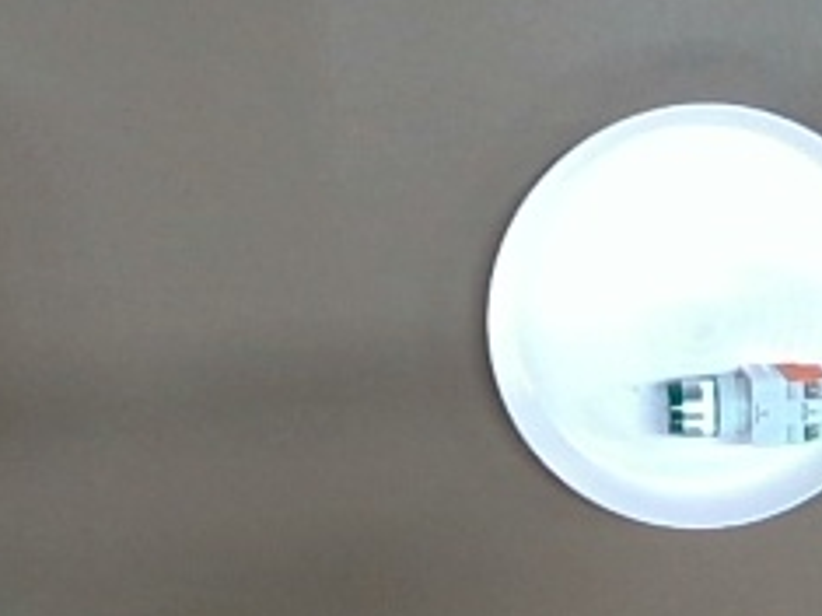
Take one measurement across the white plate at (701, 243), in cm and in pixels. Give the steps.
Actual size: about 18.3 cm
Edges: (701, 106), (701, 526)
Apparent size = 526 - 106 = 420 px
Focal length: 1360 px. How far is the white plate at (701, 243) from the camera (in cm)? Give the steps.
Distance from the camera = focal length * actual size / apparent size = 1360 * 18.3 / 420 = 59.3 cm
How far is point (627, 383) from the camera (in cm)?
60.4
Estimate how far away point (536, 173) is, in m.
0.59
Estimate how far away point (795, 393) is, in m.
0.57
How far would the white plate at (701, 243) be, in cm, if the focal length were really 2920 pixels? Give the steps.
Distance from the camera = focal length * actual size / apparent size = 2920 * 18.3 / 420 = 127.2 cm
